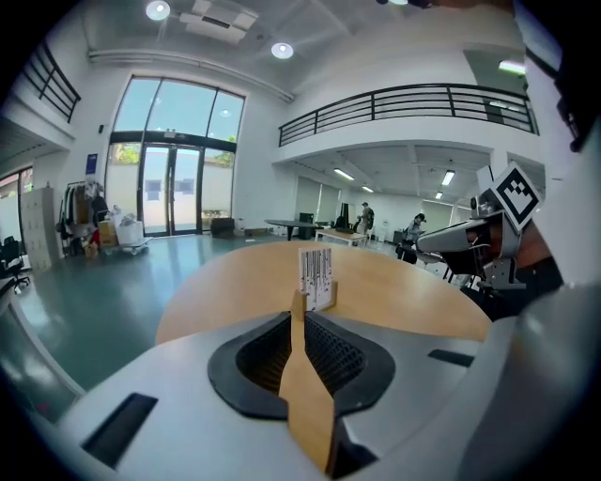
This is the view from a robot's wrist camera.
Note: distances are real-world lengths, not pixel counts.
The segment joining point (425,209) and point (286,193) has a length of 20.4 feet.
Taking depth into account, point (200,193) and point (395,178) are 19.9 feet apart.
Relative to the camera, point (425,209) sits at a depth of 16.7 feet.
